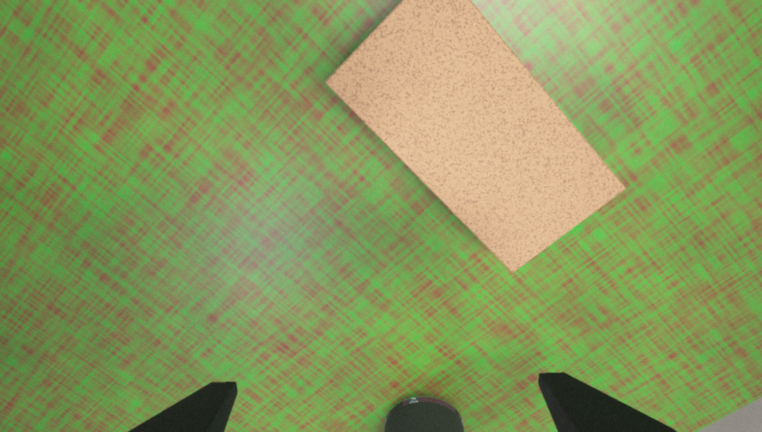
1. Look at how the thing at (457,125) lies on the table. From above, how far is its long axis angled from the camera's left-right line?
46°
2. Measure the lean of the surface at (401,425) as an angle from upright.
0°
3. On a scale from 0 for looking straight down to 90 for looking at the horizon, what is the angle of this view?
24°
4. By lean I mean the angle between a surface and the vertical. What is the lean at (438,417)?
0°
